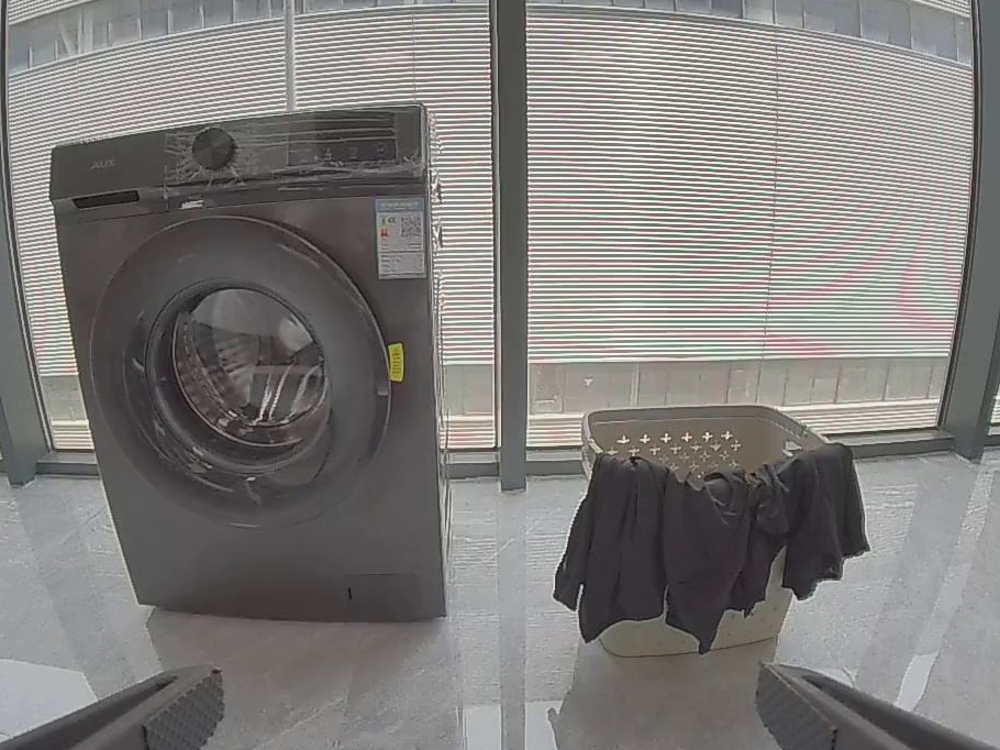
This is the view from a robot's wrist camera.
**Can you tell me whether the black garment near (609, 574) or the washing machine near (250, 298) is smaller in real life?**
The black garment

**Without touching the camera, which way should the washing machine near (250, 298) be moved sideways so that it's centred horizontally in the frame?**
Right

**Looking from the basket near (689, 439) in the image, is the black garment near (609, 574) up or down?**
Down

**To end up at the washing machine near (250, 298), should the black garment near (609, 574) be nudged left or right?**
Left

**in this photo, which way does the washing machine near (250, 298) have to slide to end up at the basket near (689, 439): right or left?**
Right

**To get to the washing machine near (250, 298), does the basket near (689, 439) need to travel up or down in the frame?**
Up

